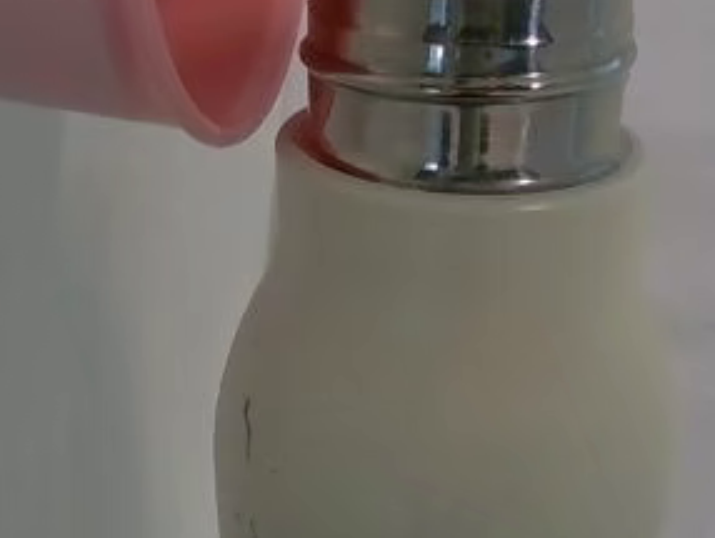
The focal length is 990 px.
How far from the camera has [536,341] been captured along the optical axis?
0.12 meters

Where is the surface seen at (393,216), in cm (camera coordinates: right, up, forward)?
(0.4, 0.6, 11.5)

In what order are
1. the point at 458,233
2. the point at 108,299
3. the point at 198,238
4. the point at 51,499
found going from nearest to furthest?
the point at 458,233 < the point at 51,499 < the point at 108,299 < the point at 198,238

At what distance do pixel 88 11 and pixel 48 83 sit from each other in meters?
0.02

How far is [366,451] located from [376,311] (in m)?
0.02

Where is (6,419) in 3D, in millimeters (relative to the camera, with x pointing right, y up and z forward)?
(-85, -37, 240)

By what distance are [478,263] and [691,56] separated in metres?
0.32

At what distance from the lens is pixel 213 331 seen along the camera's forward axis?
0.38 metres

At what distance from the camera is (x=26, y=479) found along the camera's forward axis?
0.827 feet

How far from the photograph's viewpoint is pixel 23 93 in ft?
0.42

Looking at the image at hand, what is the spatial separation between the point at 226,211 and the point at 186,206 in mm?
40

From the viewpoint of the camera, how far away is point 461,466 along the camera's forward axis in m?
0.12

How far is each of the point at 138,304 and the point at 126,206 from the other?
1.28 inches

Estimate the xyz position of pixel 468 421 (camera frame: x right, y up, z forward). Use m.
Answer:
(0.013, -0.019, 0.119)

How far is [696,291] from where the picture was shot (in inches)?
15.30

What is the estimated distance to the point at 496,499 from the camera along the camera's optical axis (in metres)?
0.12

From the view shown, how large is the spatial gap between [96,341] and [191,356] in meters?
0.08

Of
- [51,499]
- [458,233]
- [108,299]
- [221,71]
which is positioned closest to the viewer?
[458,233]

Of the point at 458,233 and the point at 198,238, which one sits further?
the point at 198,238

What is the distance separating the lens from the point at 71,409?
27.3 centimetres

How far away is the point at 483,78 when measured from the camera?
0.11 meters

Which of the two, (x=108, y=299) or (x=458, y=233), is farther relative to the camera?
(x=108, y=299)
